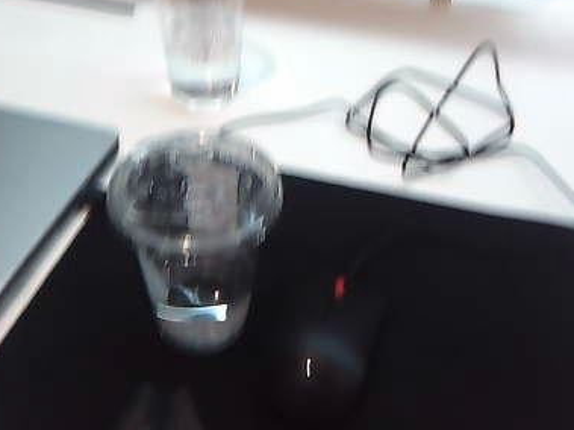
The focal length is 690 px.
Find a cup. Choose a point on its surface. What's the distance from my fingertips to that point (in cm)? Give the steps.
Where the fingertips would meet: pixel (167, 417), depth ~ 9.6 cm
Cup: pixel (194, 197), depth ~ 37.5 cm
Forward = object depth - fingertip depth = 37.5 - 9.6 = 27.9 cm
Right of the fingertips ~ -1.1 cm
Down from the fingertips ~ -1.1 cm
Distance = sqrt(forward**2 + right**2 + down**2) = sqrt(27.9**2 + (-1.1)**2 + (-1.1)**2) = 27.9 cm
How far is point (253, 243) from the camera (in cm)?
36.4
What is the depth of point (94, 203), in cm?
52.0
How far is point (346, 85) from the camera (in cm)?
64.9
